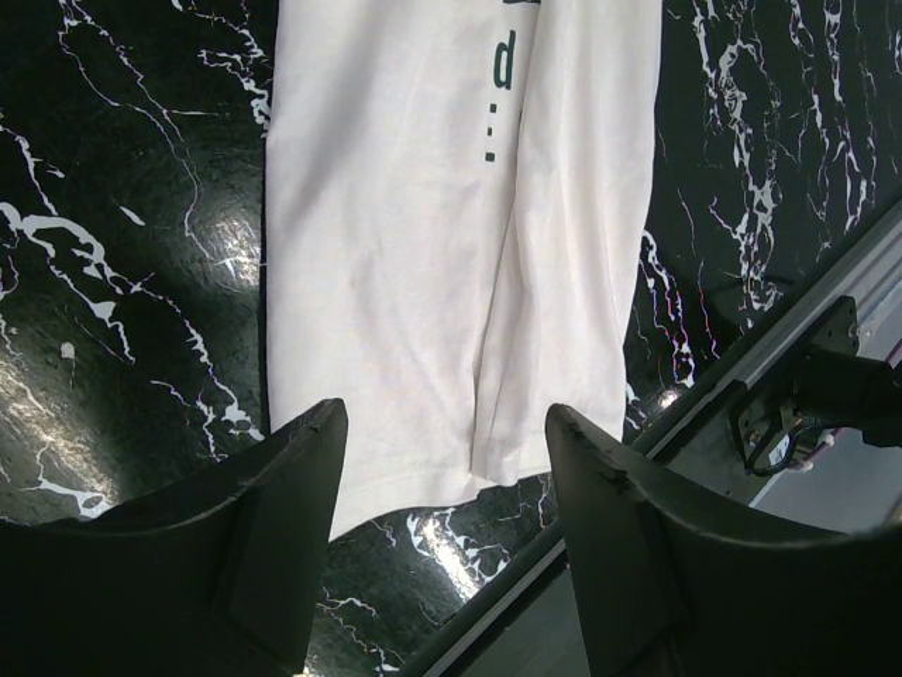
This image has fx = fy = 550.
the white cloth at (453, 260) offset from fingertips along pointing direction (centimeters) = 14.2
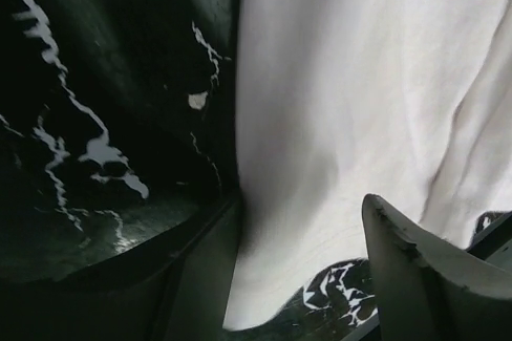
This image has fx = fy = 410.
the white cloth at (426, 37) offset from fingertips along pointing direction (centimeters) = 5.2
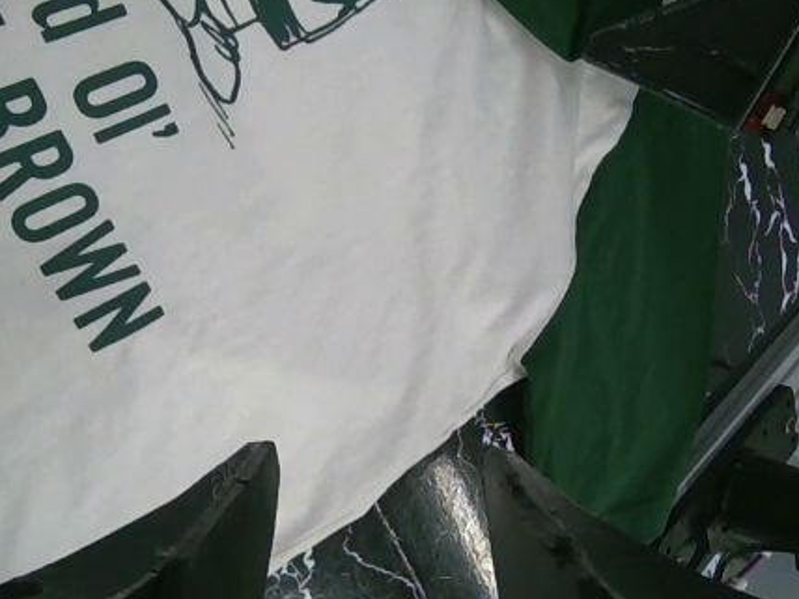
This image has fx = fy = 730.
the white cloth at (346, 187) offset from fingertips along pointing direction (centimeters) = 18.0
